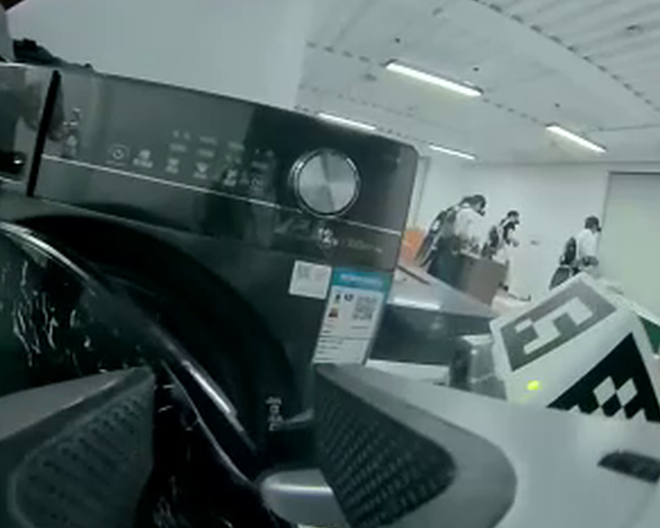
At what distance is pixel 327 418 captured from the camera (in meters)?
0.116

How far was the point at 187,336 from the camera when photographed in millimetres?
337

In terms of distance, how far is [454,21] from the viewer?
2691 mm

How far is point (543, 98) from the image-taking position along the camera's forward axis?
3.992m

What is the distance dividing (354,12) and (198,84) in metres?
2.228

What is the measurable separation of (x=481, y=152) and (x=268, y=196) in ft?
21.641

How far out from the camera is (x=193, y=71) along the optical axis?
1.451 m

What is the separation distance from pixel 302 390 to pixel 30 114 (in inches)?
15.94

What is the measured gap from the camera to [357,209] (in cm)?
34.4

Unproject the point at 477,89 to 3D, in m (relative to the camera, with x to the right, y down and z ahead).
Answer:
(1.842, -1.966, 3.770)

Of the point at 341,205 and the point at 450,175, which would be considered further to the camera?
the point at 450,175

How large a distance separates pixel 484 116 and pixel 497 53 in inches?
74.32

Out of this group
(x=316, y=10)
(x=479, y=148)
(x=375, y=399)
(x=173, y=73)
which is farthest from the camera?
(x=479, y=148)

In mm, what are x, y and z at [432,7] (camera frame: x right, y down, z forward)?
(994, -2095, 2477)

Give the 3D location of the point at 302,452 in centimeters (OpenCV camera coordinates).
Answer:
(-1.3, 12.1, 21.5)

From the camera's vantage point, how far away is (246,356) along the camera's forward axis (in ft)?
1.161

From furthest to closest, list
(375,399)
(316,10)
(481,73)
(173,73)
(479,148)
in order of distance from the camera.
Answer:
(479,148) > (481,73) > (316,10) > (173,73) > (375,399)

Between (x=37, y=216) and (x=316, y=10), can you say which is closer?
(x=37, y=216)

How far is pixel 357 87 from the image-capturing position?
185.68 inches

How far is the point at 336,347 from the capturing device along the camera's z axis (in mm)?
375

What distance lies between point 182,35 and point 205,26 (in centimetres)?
13.0

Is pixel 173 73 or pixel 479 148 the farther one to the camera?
pixel 479 148

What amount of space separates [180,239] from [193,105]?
0.128 metres
